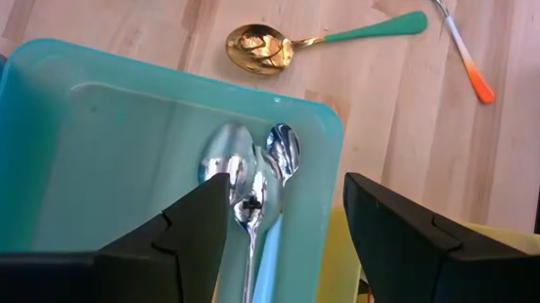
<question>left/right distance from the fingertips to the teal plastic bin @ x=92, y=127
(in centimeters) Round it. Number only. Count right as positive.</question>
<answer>-13</answer>
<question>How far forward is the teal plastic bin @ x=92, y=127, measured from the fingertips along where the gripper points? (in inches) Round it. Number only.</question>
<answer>4</answer>
